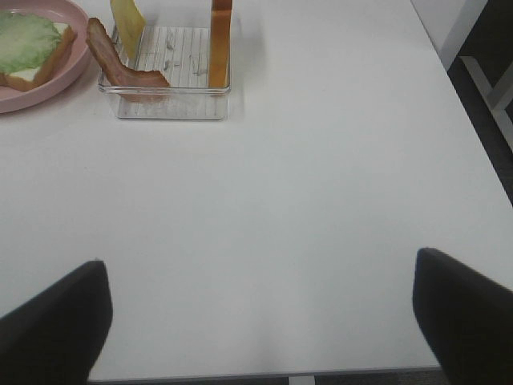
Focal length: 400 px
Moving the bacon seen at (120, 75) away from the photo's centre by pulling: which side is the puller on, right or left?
left

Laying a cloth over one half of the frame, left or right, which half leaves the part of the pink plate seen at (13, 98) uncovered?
right

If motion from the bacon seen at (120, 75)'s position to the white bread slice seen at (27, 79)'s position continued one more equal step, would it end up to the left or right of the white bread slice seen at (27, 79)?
left

